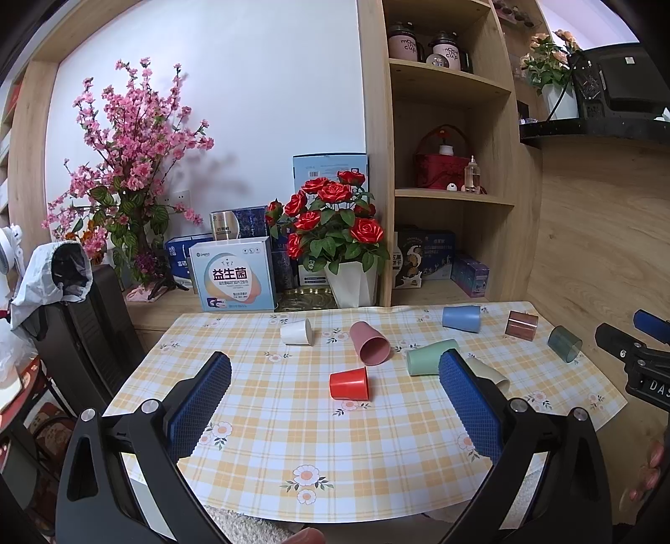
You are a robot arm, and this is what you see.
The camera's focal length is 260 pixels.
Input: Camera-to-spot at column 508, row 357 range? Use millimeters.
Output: 502
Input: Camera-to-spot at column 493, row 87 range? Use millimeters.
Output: 503
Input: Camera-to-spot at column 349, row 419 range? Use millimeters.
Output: 404
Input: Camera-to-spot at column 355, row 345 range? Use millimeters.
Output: 555
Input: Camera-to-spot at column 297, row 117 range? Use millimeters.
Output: 862
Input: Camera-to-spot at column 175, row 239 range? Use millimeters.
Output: 975
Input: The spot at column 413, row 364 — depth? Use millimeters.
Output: 474
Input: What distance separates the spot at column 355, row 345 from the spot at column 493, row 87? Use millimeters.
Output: 846
